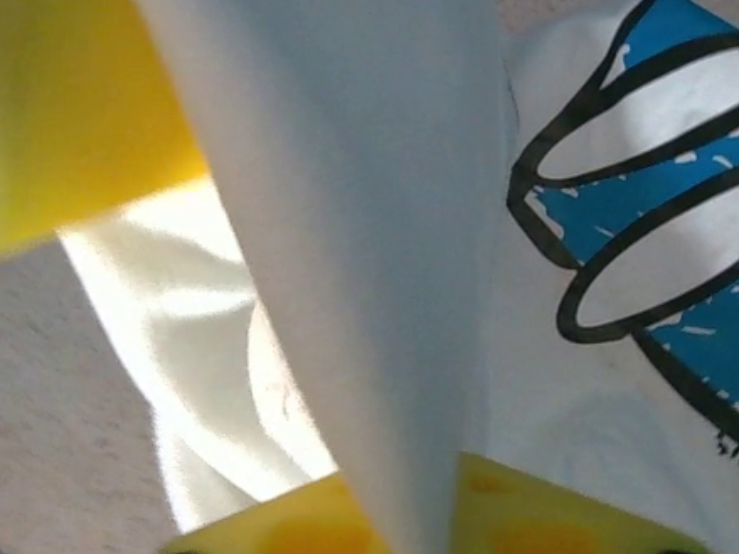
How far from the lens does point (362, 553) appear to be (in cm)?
7.4

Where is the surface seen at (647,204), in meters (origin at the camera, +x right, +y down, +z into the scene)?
(0.091, -0.024, 0.208)

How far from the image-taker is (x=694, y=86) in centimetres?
19.4

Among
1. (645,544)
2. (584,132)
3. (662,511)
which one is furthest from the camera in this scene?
(584,132)

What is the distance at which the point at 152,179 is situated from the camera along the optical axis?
78 mm

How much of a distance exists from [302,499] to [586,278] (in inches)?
6.55

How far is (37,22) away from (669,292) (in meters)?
0.194

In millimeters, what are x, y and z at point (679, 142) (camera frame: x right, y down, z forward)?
(98, -42, 199)

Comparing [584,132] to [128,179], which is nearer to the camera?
[128,179]

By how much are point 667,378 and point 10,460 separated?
330 millimetres

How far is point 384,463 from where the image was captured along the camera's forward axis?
7.3 cm

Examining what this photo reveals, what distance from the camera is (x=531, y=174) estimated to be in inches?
9.04

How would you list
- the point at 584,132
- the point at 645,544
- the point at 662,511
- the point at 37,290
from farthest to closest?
the point at 37,290 > the point at 584,132 > the point at 662,511 > the point at 645,544

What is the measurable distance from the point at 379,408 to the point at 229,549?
0.067 ft

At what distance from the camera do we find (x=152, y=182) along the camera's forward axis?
78 millimetres

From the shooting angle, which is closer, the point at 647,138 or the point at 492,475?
the point at 492,475

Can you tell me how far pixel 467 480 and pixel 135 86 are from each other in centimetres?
5.9

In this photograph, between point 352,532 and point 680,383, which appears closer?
point 352,532

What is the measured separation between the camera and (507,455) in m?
0.214

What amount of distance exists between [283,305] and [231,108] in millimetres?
22

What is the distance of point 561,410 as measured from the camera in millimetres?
213

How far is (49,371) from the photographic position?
1.230ft

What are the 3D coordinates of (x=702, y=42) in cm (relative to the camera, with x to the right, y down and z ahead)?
(10.3, -7.2, 19.2)
